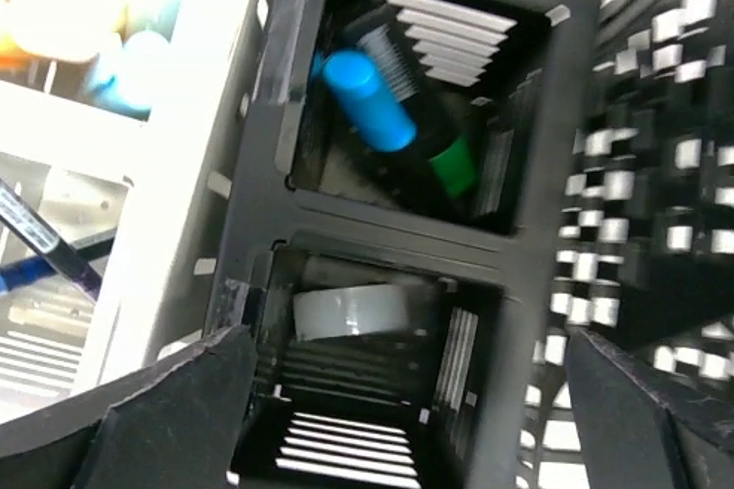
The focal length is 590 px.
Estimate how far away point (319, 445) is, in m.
0.23
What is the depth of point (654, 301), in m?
0.16
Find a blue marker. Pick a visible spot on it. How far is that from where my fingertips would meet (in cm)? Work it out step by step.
Where the fingertips would meet: at (406, 342), depth ≈ 14.9 cm
Blue marker: at (368, 100), depth ≈ 20.3 cm
Ahead = object depth - fingertip depth = 20.3 - 14.9 = 5.4 cm
Right of the fingertips ≈ -1.5 cm
Down from the fingertips ≈ -7.8 cm
Straight-line distance = √(ahead² + right² + down²) = √(5.4² + (-1.5)² + (-7.8)²) = 9.6 cm
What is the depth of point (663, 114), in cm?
16.1
